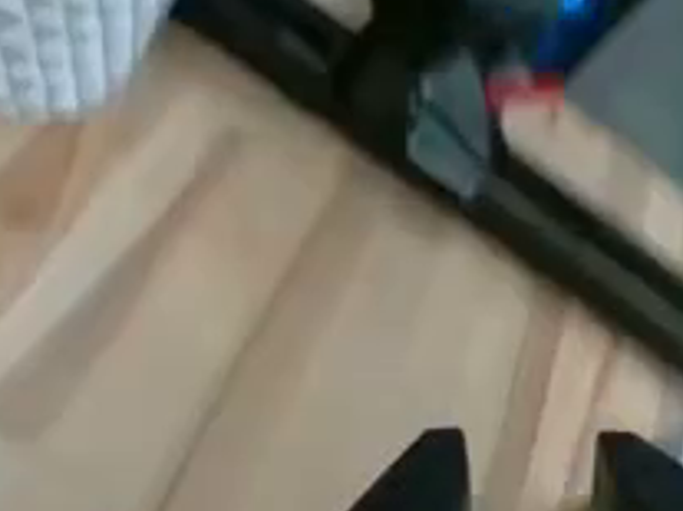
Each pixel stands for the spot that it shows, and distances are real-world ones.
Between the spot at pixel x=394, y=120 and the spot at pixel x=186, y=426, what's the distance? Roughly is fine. Around 0.24 m, point to point.
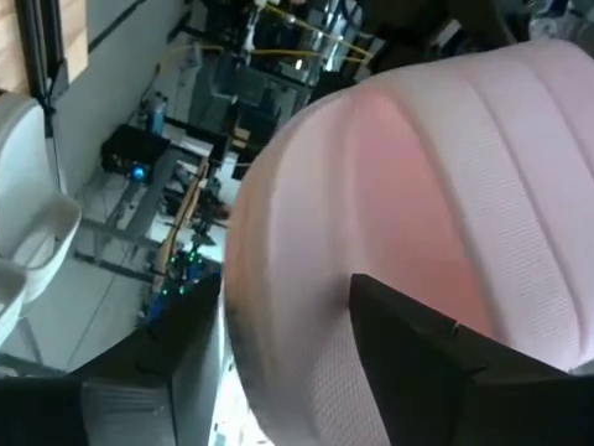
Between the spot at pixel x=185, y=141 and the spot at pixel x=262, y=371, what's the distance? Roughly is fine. Around 4.61 m, point to point.
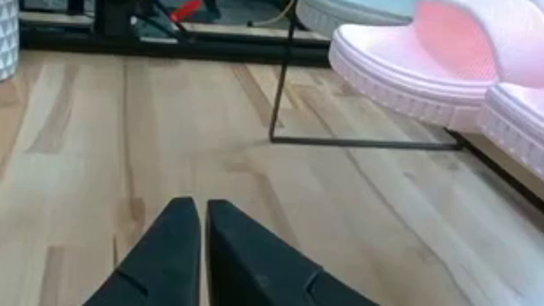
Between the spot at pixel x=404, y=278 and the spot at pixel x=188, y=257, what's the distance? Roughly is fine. Around 0.35 m, point to point.
